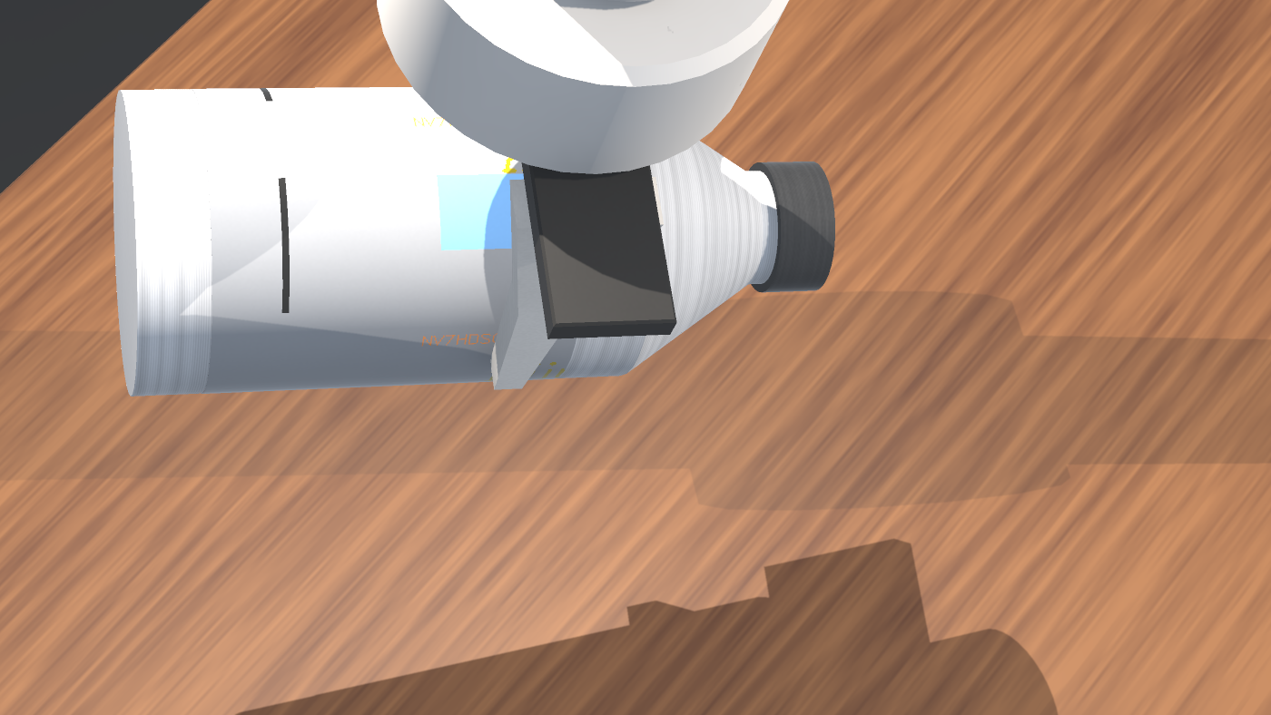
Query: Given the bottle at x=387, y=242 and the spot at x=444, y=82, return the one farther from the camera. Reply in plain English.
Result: The bottle at x=387, y=242 is farther.
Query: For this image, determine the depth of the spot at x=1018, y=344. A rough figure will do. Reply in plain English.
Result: The depth is 30 inches.
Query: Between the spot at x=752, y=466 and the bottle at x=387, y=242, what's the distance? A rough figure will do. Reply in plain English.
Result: roughly 11 inches
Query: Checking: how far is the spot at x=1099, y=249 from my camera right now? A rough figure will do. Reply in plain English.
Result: About 31 inches from the camera.
